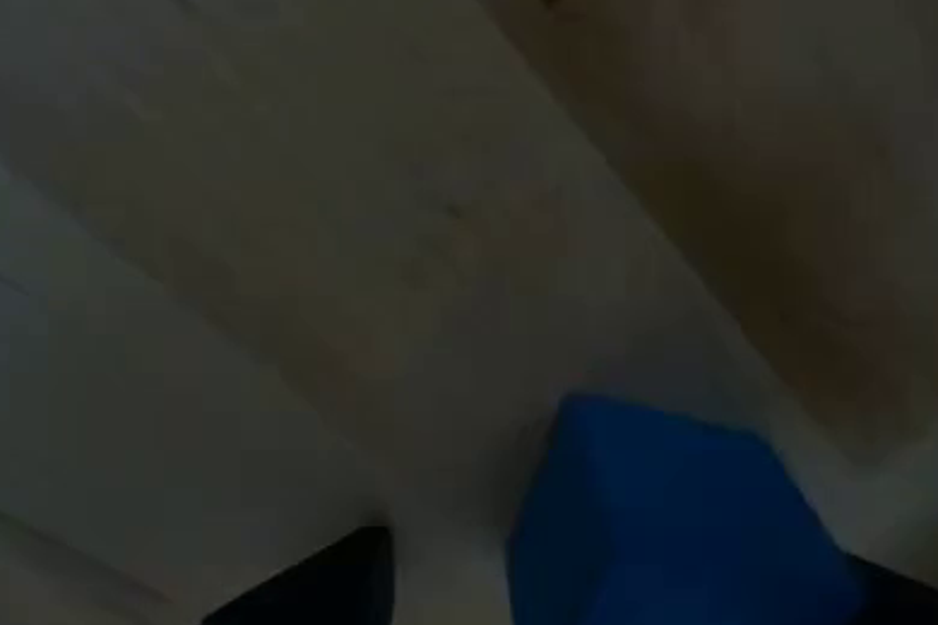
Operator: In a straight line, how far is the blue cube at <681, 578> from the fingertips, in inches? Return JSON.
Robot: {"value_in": 1.1}
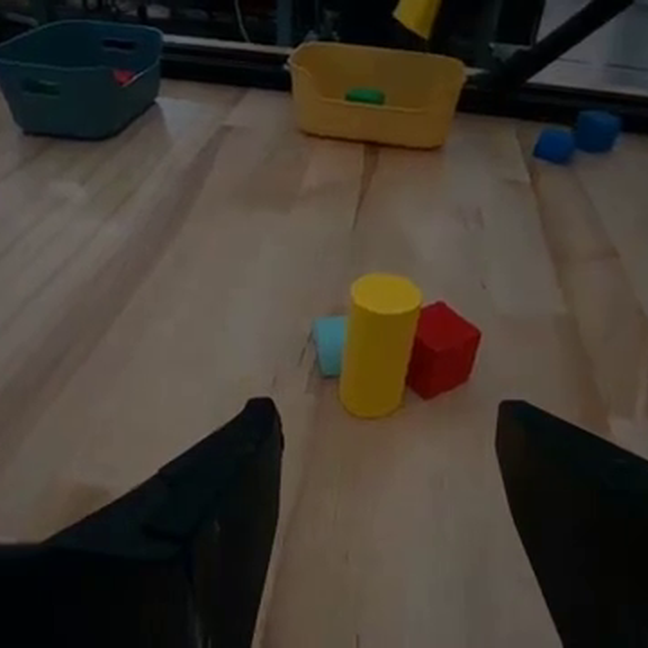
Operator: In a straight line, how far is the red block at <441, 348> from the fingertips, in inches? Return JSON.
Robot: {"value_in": 5.9}
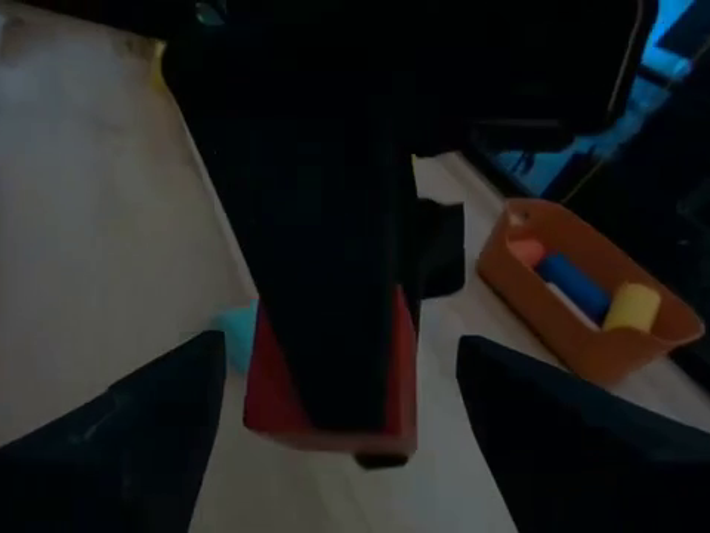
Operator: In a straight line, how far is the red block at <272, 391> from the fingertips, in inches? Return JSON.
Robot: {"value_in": 1.1}
